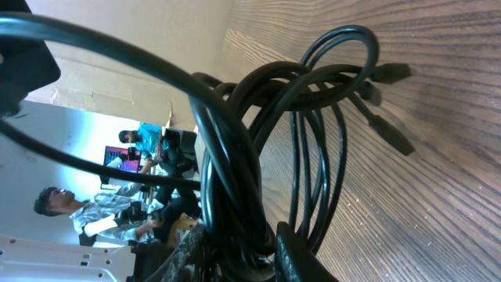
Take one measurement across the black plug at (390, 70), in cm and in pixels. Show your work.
True size: about 1.7 cm
Edges: (390, 63), (390, 83)
Apparent size = 83 - 63 = 20 px
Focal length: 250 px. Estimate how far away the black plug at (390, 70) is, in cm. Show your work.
Distance = focal length * true size / apparent size = 250 * 1.7 / 20 = 21.2 cm
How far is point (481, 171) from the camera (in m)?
0.146
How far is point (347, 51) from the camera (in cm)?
26.6
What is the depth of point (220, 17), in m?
0.785
